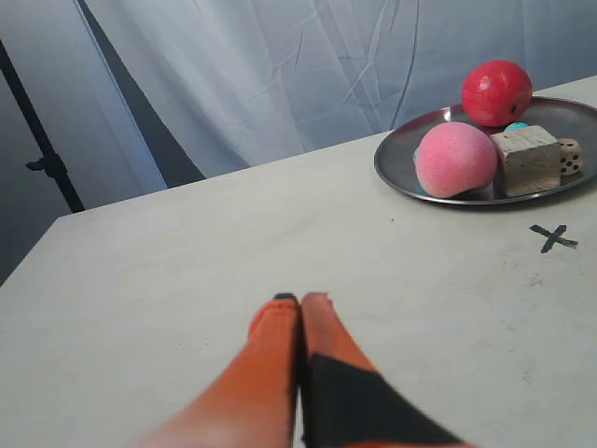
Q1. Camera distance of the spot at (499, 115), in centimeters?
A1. 55.1 centimeters

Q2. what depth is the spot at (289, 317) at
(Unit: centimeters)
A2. 9.8 centimeters

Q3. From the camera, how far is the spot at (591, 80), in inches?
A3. 25.5 inches

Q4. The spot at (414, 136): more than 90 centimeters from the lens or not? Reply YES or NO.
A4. NO

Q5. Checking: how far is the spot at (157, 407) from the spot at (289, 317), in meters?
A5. 0.304 meters

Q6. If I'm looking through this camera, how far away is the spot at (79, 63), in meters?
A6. 0.982 meters

